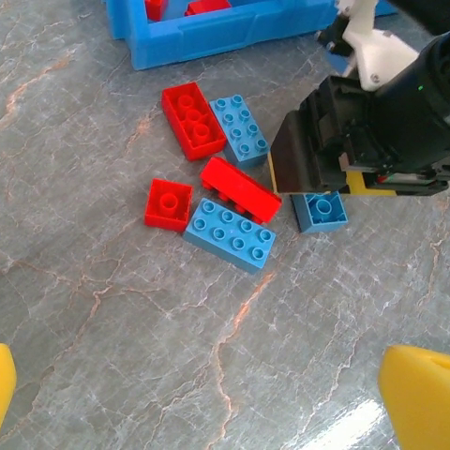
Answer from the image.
Increasing the gripper's distance from the blue lego at (216, 229) requires a lateral move to the left.
the on-screen vertical direction for getting the light blue brick at (247, 149) to the blue lego at (216, 229) is down
Compared with the jaws, the light blue brick at (247, 149) is further to the right in the image.
